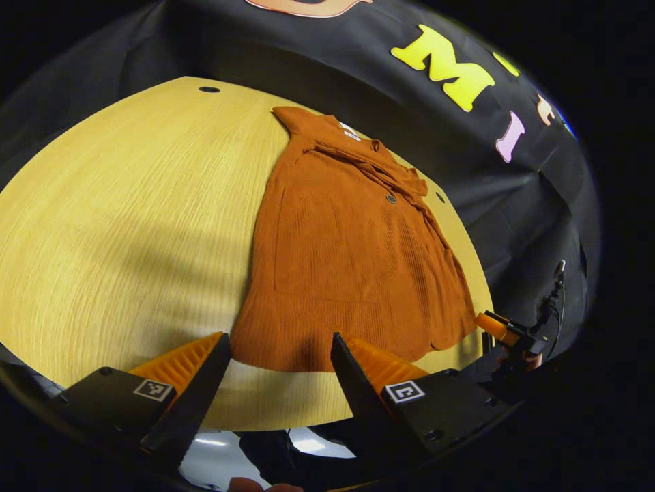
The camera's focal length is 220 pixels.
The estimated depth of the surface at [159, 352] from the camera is 4 inches.
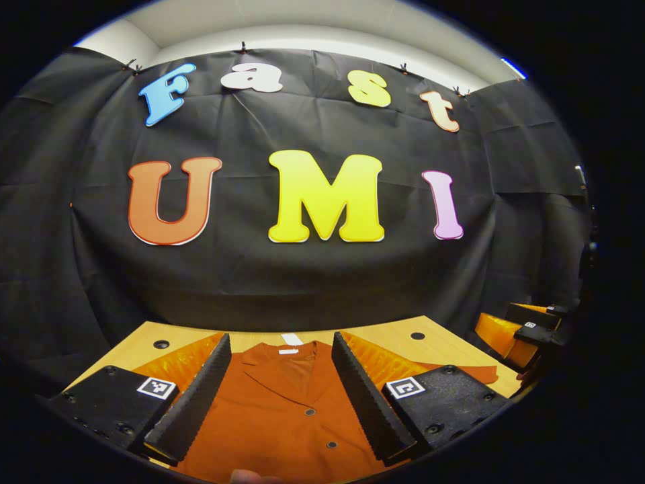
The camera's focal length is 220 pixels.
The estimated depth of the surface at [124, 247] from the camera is 16 inches.
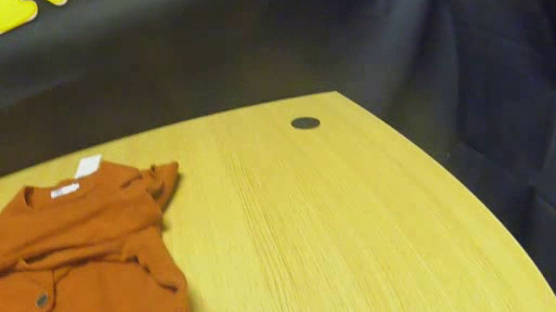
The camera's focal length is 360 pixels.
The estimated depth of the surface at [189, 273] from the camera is 14 inches.
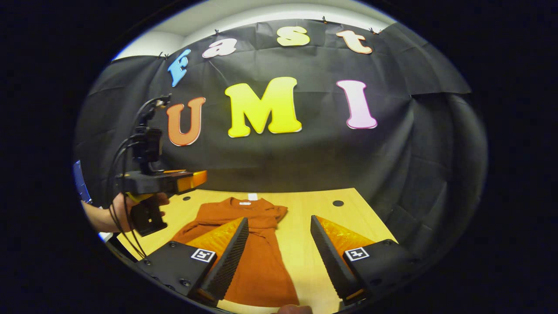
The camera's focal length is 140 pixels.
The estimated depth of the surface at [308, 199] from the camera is 26 inches.
